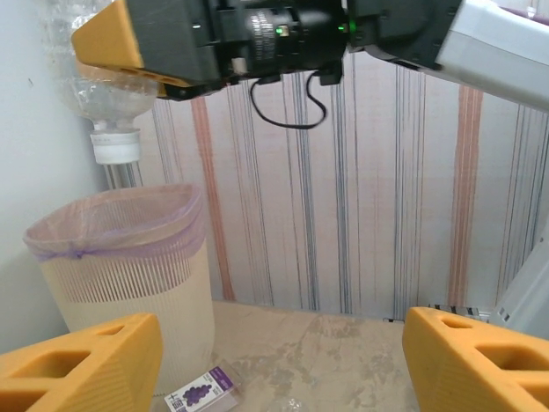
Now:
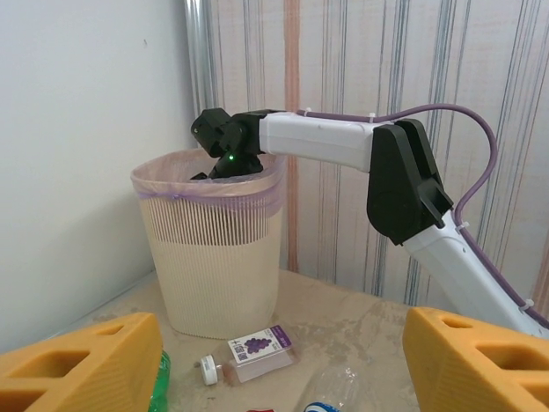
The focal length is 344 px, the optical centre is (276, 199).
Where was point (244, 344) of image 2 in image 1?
[182, 397]
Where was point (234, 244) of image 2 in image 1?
[155, 293]
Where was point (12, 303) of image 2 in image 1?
out of view
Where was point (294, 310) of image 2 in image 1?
[233, 344]
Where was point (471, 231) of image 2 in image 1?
[388, 235]
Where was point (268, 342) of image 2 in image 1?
[208, 387]
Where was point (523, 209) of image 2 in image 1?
[428, 208]
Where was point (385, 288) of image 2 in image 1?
[321, 301]
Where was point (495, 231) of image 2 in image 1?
[409, 231]
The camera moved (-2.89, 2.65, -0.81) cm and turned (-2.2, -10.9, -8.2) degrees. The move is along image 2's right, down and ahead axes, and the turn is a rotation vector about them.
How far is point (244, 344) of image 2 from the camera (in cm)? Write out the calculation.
Match in image 1: (182, 397)
Lens distortion: small
Without the rotation = (182, 397) rotated by (2.2, 10.9, 8.2) degrees = (226, 363)
Disparity in y = 363 - 344 = 19 px
Pixels from centre = 363 - 199 = 164 px
Depth = (focal length * move down - pixels from centre * move ahead) / disparity = (344 * 2.65 - 164 * (-0.81)) / 19 = (911.6 - (-132.84)) / 19 = 1044.44 / 19 = 55.0 cm
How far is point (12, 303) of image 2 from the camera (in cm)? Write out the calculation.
Match in image 1: out of view, so can't triangulate
Depth: about 64.3 cm
